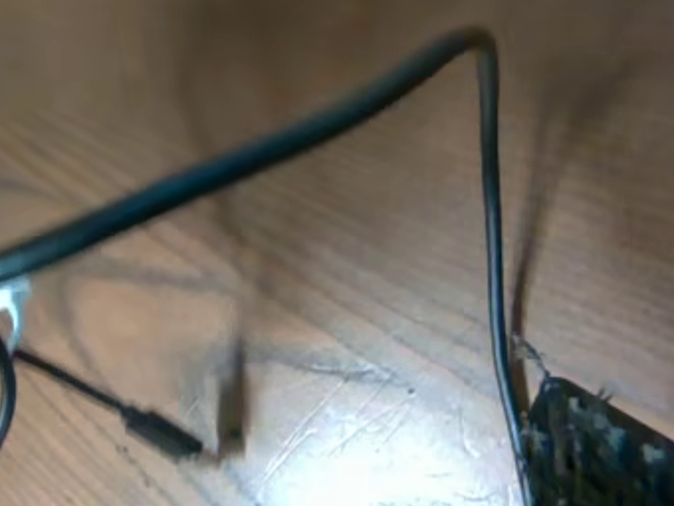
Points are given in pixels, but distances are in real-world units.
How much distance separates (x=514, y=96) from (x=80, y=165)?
0.209m

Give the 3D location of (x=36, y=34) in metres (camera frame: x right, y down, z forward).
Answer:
(-0.172, -0.125, 0.340)

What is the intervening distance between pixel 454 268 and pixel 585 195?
1.85 inches

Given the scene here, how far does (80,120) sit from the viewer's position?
0.317 m

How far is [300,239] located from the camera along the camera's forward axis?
0.843 feet

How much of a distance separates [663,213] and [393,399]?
0.340 ft

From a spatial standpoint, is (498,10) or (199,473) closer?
(498,10)

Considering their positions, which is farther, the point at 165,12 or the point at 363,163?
the point at 165,12

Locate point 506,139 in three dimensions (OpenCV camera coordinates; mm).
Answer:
(57, -39, 229)

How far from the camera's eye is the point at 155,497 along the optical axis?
0.892ft

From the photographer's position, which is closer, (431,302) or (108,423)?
(431,302)

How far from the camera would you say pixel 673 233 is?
0.206 m

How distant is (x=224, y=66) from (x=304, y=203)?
0.077m

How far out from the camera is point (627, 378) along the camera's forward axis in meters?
0.207

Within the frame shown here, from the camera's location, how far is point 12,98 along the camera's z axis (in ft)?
1.123

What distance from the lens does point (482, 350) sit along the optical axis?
8.85 inches

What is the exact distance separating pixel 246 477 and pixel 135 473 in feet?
0.188

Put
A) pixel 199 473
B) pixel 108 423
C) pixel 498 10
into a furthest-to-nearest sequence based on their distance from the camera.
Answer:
pixel 108 423 > pixel 199 473 > pixel 498 10

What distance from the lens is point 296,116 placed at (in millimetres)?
263

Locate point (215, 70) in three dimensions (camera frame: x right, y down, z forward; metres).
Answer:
(-0.055, -0.083, 0.283)

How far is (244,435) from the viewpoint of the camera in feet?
0.847

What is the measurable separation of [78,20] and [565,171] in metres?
0.258

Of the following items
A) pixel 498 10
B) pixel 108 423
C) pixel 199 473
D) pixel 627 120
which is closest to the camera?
pixel 627 120
